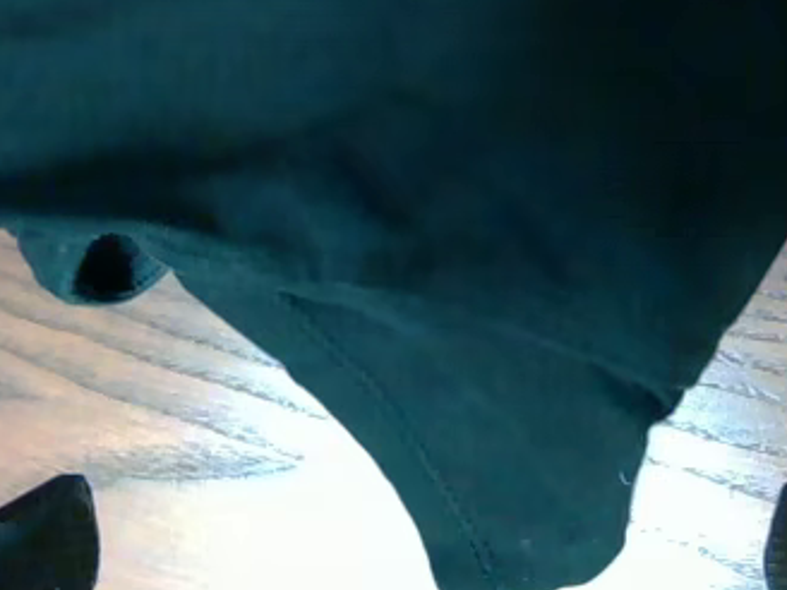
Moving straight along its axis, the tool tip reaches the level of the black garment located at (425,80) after 7.4 cm.
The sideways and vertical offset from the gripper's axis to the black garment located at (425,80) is 0.2 cm left and 4.1 cm up.
